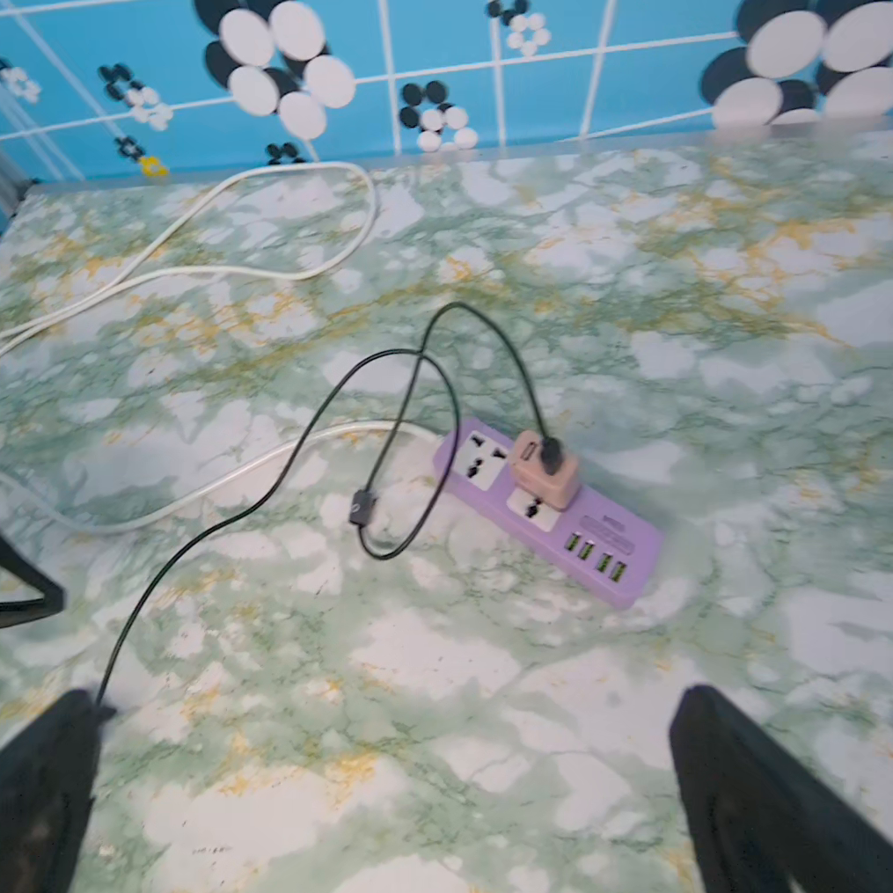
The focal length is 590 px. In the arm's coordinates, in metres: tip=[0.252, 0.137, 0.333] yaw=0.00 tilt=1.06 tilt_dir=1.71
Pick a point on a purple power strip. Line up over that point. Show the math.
Purple power strip: pixel (594, 538)
Spot straight below the gripper: (497, 784)
Offset right in the picture ≈ 0.076 m
Offset up in the picture ≈ 0.123 m
Picture right, in the arm's axes = (cos(yaw), sin(yaw)) = (cos(0.00), sin(0.00)) = (1.000, 0.000)
Picture up, in the arm's axes = (-sin(yaw), cos(yaw)) = (0.000, 1.000)
Move = offset right * picture right + offset up * picture up = 0.076 * (1.000, 0.000) + 0.123 * (0.000, 1.000) = (0.076, 0.123) m
Goal = tip + move = (0.252, 0.137) + (0.076, 0.123) = (0.328, 0.260) m
Distance to move = sqrt(0.076^2 + 0.123^2) = 0.145 m
Lined up before moving (within 0.02 m)? 0.145 >= 0.02, so no
